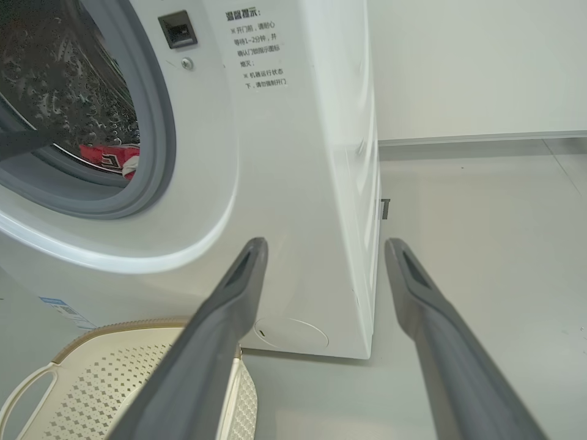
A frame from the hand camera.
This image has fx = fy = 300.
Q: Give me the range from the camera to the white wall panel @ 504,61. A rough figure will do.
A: Depth: 60 cm.
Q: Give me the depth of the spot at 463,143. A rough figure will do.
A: It's about 82 cm away.
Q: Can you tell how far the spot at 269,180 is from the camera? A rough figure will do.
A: 24 cm from the camera.
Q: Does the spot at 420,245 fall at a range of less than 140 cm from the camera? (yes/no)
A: yes
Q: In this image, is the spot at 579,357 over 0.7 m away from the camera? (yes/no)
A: no
